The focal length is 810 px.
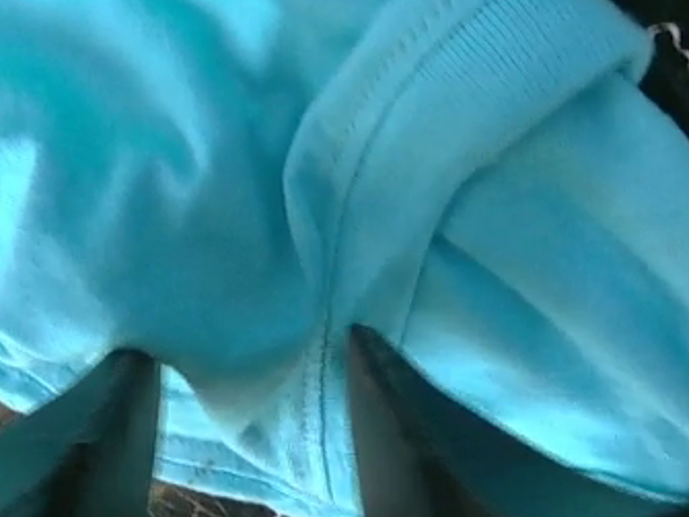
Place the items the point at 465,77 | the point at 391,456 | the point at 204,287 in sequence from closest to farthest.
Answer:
the point at 391,456 → the point at 465,77 → the point at 204,287

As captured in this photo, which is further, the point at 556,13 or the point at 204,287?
the point at 204,287

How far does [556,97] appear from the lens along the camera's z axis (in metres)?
0.117

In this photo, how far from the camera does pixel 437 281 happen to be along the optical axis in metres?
0.142

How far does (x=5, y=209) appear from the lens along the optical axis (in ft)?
0.449

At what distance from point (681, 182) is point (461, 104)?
3.5 cm

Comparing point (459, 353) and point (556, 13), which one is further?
point (459, 353)

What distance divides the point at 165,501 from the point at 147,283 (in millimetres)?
174

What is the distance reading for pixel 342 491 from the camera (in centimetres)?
16.5

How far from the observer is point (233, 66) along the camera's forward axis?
13.4 centimetres

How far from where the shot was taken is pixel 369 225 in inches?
5.39

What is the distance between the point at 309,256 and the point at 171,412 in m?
0.052

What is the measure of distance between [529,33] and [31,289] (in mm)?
91

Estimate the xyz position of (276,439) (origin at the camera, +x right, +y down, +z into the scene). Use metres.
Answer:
(-0.013, 0.035, 0.157)

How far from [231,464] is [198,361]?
48mm

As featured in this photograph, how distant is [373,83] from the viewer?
12.5 centimetres

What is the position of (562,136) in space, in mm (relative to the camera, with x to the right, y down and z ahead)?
(33, -19, 126)

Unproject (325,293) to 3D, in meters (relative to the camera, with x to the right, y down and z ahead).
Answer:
(-0.004, 0.006, 0.144)

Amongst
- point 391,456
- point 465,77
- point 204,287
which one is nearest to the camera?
point 391,456

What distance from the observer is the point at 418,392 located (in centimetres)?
11.0

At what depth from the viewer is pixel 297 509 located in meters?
0.186

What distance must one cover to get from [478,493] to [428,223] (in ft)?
0.213

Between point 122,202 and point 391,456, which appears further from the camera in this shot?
point 122,202
